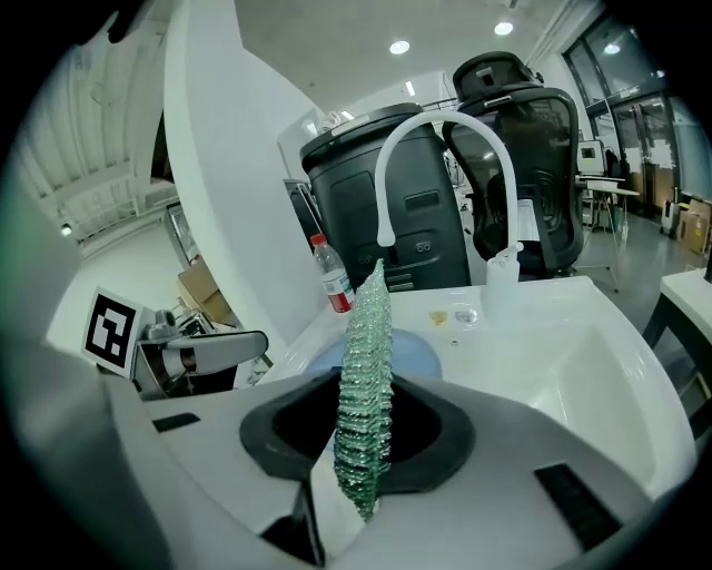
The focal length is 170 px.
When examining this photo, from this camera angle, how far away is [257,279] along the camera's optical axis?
0.37 m

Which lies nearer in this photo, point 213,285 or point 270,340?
point 270,340

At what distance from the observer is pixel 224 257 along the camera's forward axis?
0.34 metres

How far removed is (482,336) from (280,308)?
1.507 ft

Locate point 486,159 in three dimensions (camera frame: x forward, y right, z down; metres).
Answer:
(0.464, 0.498, -0.494)

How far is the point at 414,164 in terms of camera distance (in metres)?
0.47

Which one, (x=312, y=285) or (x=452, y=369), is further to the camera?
(x=312, y=285)

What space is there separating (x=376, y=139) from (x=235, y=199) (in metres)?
0.47

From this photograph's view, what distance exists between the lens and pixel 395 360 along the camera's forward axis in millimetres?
300

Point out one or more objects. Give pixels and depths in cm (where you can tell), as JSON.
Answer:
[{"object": "plate", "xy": [422, 355], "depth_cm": 27.0}, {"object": "scrubber", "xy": [366, 402]}]

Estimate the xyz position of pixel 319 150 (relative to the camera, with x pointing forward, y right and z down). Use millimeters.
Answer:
(482, -135, -472)

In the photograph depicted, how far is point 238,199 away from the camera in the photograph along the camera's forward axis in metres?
0.32

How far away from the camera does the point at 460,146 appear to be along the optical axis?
1.616ft

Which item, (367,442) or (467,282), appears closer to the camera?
(367,442)

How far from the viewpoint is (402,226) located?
1.853ft

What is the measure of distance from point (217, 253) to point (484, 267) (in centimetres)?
106.1

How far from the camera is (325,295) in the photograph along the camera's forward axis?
1.891 feet

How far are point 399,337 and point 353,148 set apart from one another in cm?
61.2
